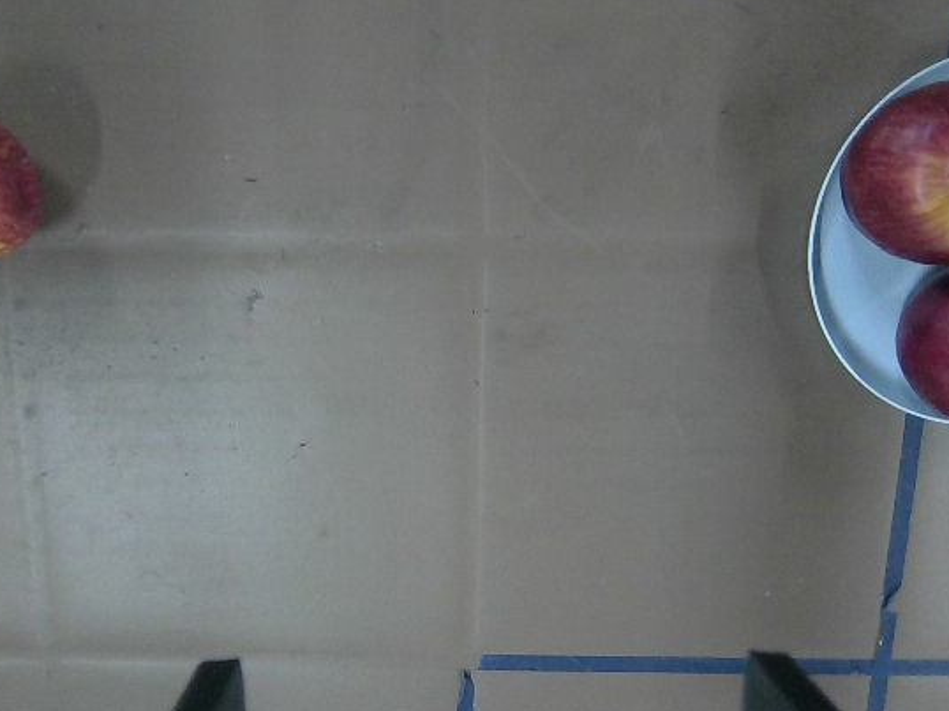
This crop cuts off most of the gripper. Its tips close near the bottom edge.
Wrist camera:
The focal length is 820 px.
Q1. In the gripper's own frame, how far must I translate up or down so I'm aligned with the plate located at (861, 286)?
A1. Go 8.1 cm up.

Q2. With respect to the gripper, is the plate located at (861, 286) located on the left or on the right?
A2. My answer: right.

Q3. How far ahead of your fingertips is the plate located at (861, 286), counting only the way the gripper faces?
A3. Roughly 26.1 cm ahead of the tips.

